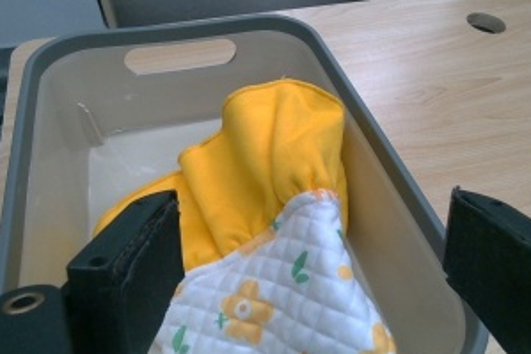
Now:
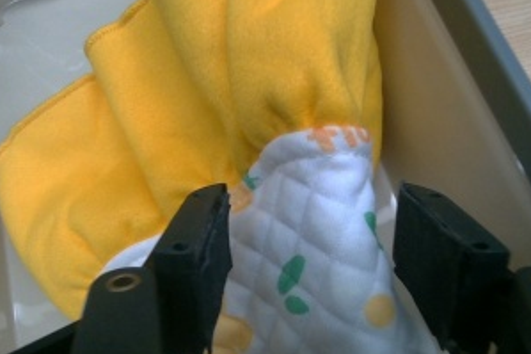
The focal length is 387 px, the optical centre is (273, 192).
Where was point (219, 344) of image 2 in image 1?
[251, 321]
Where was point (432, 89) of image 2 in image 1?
[373, 187]
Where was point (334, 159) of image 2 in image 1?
[322, 204]
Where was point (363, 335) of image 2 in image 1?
[337, 283]
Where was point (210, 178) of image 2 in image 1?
[248, 229]
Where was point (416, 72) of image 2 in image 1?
[364, 179]
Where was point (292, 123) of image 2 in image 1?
[302, 189]
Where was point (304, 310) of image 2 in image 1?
[306, 279]
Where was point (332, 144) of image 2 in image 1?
[322, 197]
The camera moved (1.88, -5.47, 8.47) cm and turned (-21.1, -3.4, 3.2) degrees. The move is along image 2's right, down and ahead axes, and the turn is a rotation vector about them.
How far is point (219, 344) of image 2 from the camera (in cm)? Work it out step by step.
In image 1: (251, 321)
Lens distortion: small
Without the rotation = (251, 321) rotated by (21.1, 3.4, -3.2) degrees = (278, 174)
Parallax in y = 174 - 344 = -170 px
Pixels from centre = 174 - 192 = -18 px
Depth = (focal length * move down - pixels from centre * move ahead) / parallax = (387 * (-5.47) - (-18) * 8.47) / (-170) = (-2116.89 - (-152.46)) / (-170) = -1964.43 / (-170) = 11.6 cm
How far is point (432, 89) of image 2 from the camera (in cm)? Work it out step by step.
In image 1: (373, 187)
Lens distortion: small
Without the rotation = (373, 187) rotated by (21.1, 3.4, -3.2) degrees = (403, 28)
Parallax in y = 28 - 89 = -61 px
Pixels from centre = 28 - 192 = -164 px
Depth = (focal length * move down - pixels from centre * move ahead) / parallax = (387 * (-5.47) - (-164) * 8.47) / (-61) = (-2116.89 - (-1389.08)) / (-61) = -727.81 / (-61) = 11.9 cm
